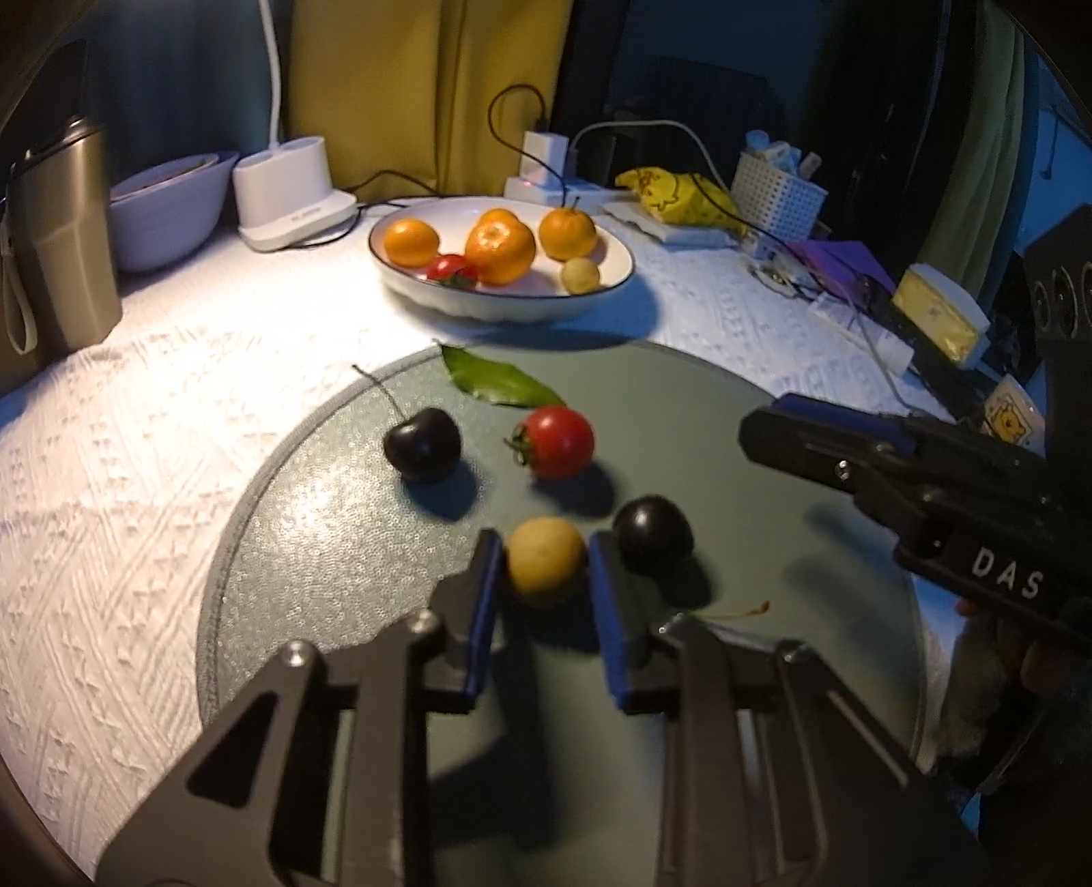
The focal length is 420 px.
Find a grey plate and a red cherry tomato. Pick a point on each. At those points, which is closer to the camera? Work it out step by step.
Grey plate: at (544, 783), depth ≈ 8.8 cm
Red cherry tomato: at (551, 441), depth ≈ 14.3 cm
Comparison: 8.8 < 14.3
Closer to the camera: grey plate
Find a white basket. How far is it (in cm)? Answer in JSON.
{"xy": [771, 198], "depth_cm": 39.3}
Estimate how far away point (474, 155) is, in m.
0.36
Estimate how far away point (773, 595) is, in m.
0.14
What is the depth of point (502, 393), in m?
0.19
